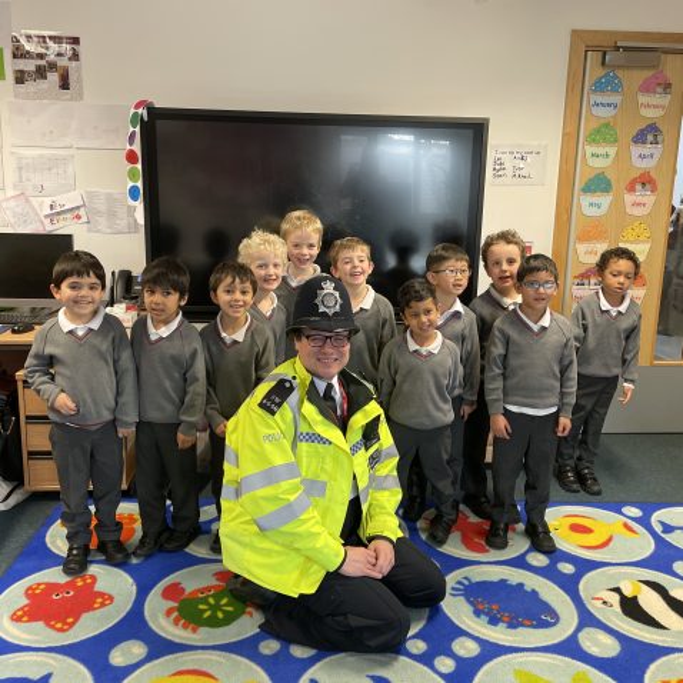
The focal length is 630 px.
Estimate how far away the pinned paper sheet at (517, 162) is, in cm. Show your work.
Opposite edges: (489, 164), (545, 164)
Real span ≈ 31.1 cm
Span in pixels = 545 - 489 = 56 px
Depth = focal length × real span / span in pixels = 630 × 31.1 / 56 = 349.9 cm
